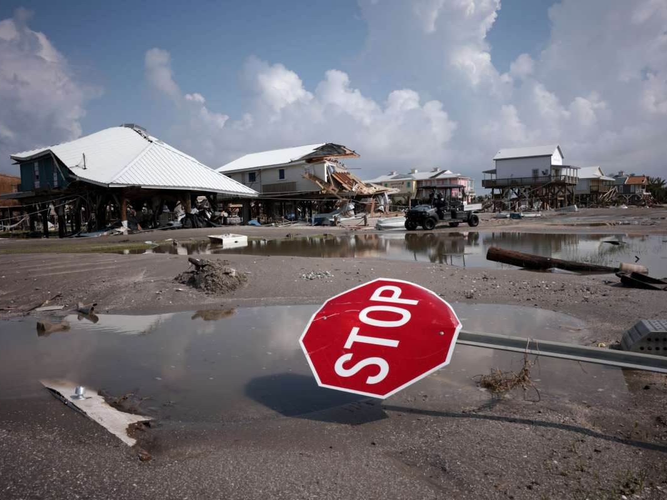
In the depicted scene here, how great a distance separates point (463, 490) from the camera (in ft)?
8.77

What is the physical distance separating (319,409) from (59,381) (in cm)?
291

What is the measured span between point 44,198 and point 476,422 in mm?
40168

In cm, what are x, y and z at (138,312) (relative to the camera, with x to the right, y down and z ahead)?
(-346, 111, 796)

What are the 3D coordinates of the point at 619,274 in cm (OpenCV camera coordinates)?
(579, 50, 902)

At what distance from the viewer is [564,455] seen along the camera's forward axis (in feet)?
9.88

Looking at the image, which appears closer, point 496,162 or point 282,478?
point 282,478

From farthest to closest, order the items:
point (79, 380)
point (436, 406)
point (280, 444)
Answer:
point (79, 380) > point (436, 406) > point (280, 444)

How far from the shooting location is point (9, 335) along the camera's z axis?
6723 mm

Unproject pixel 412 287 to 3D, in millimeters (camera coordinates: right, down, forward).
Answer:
(715, 343, 4050)

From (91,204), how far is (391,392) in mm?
32680

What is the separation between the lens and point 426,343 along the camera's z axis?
3630mm

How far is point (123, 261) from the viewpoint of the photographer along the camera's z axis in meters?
12.4

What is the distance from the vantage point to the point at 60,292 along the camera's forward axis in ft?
30.0

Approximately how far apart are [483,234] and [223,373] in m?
22.8

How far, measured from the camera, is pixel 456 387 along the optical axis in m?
4.38

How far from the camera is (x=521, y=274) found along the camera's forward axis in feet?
33.4

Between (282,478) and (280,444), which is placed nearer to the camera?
(282,478)

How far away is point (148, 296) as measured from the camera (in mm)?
8735

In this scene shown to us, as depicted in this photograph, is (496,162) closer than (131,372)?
No

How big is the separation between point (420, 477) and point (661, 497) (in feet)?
4.45

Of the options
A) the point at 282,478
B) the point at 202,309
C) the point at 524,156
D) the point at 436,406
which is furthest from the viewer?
the point at 524,156

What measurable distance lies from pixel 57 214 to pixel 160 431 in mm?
32928
